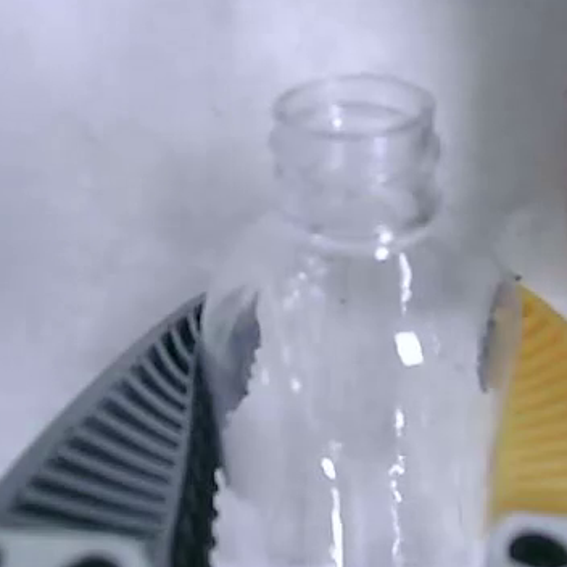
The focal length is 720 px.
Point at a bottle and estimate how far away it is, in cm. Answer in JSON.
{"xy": [376, 438], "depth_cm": 9.4}
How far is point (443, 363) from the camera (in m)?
0.096
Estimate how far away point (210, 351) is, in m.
0.103
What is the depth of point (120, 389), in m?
0.098
